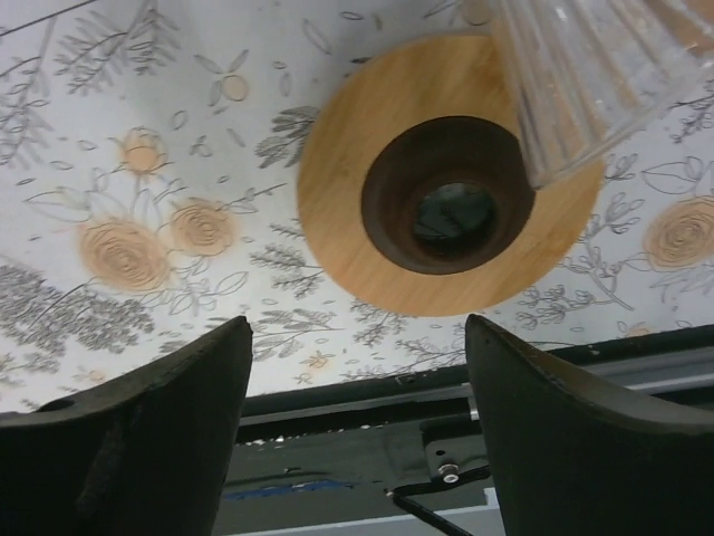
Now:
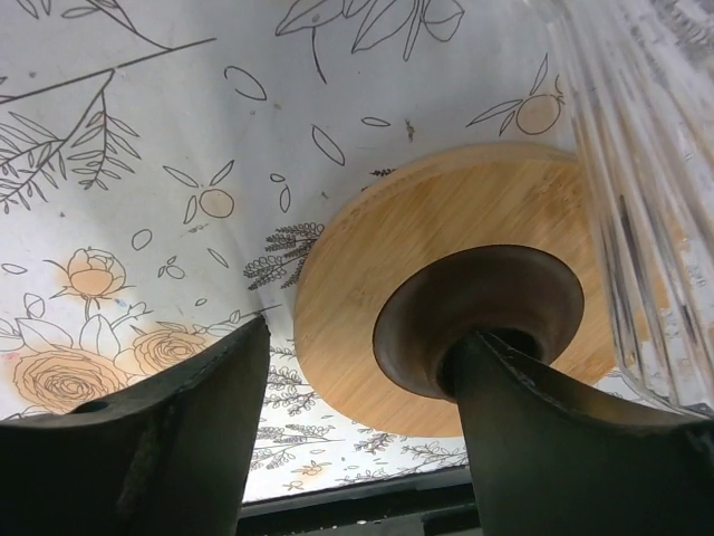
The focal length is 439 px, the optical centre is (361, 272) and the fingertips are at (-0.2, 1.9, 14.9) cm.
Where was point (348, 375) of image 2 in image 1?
[343, 247]
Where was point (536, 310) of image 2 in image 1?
[487, 169]
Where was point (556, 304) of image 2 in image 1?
[503, 163]
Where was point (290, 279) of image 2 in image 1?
[292, 159]
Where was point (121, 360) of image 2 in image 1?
[161, 234]
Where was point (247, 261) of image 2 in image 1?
[257, 141]
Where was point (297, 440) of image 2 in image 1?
[304, 327]
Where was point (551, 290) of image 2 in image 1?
[498, 152]
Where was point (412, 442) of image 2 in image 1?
[404, 336]
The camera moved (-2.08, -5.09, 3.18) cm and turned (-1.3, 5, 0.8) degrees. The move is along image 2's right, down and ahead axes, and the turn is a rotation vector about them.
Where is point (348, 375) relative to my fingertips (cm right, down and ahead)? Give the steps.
Same point in image 1: (343, 247)
Lens distortion: small
With the camera's turn undone = (343, 247) rotated by (1.3, -5, -0.8) degrees = (304, 237)
Shift in y = 237 − 375 = -138 px
Pixels from centre = 237 − 272 = -35 px
Depth = (focal length × move down − pixels from centre × move ahead) / shift = (439 × (-5.09) − (-35) × 3.18) / (-138) = (-2234.51 − (-111.3)) / (-138) = -2123.21 / (-138) = 15.4 cm
Right of the camera = (x − centre x) × depth / focal length = (348 − 361) × 15.4 / 439 = -0.5 cm
Down from the camera = (y − centre y) × depth / focal length = (375 − 272) × 15.4 / 439 = 3.6 cm
Offset = (right, down, depth) − fingertips = (-0.5, 3.6, 15.4) − (-0.2, 1.9, 14.9) = (-0.3, 1.7, 0.5) cm
Between the fingers? maybe
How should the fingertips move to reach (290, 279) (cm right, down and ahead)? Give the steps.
Same point in image 1: (292, 159)
Lens distortion: small
With the camera's turn undone = (292, 159) rotated by (1.3, -5, -0.8) degrees = (250, 147)
Shift in y = 147 − 279 = -132 px
Pixels from centre = 147 − 272 = -125 px
Depth = (focal length × move down − pixels from centre × move ahead) / shift = (439 × (-5.09) − (-125) × 3.18) / (-132) = (-2234.51 − (-397.5)) / (-132) = -1837.01 / (-132) = 13.9 cm
Right of the camera = (x − centre x) × depth / focal length = (290 − 361) × 13.9 / 439 = -2.2 cm
Down from the camera = (y − centre y) × depth / focal length = (279 − 272) × 13.9 / 439 = 0.2 cm
Offset = (right, down, depth) − fingertips = (-2.2, 0.2, 13.9) − (-0.2, 1.9, 14.9) = (-2.0, -1.7, -1.0) cm
Between the fingers? no
